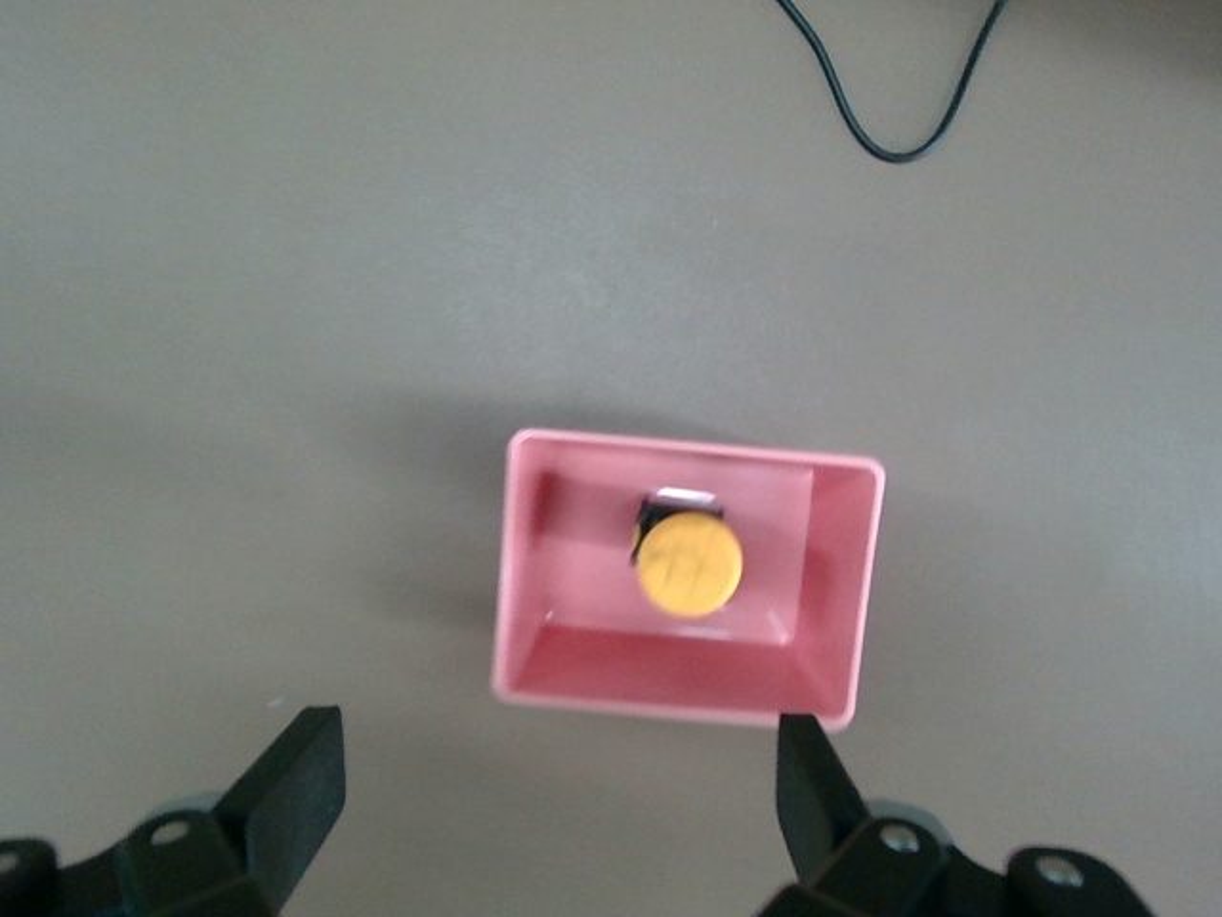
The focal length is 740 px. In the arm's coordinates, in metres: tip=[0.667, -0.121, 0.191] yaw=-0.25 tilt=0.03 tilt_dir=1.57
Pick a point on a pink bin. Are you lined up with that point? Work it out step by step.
Pink bin: at (583, 640)
Spot straight below the gripper: (593, 551)
Gap right in the image ≈ -0.005 m
Gap up in the image ≈ -0.040 m
Image right, in the arm's axes = (cos(yaw), sin(yaw)) = (cos(-0.25), sin(-0.25)) = (0.969, -0.247)
Image up, in the arm's axes = (-sin(yaw), cos(yaw)) = (0.247, 0.969)
Move = gap right × image right + gap up × image up = -0.005 × (0.969, -0.247) + (-0.040) × (0.247, 0.969) = (-0.015, -0.038) m
Target = tip + move = (0.667, -0.121) + (-0.015, -0.038) = (0.652, -0.159) m
Distance to move = √((-0.015)² + (-0.038)²) = 0.041 m
Lined up (within 0.02 m)? 0.041 ≥ 0.02, so no
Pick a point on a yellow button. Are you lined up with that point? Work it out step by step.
Yellow button: at (690, 558)
Spot straight below the gripper: (593, 551)
Gap right in the image ≈ 0.038 m
Gap up in the image ≈ 0.014 m
Image right, in the arm's axes = (cos(yaw), sin(yaw)) = (cos(-0.25), sin(-0.25)) = (0.969, -0.247)
Image up, in the arm's axes = (-sin(yaw), cos(yaw)) = (0.247, 0.969)
Move = gap right × image right + gap up × image up = 0.038 × (0.969, -0.247) + 0.014 × (0.247, 0.969) = (0.040, 0.004) m
Target = tip + move = (0.667, -0.121) + (0.040, 0.004) = (0.707, -0.117) m
Distance to move = √(0.040² + 0.004²) = 0.040 m
Lined up (within 0.02 m)? 0.040 ≥ 0.02, so no
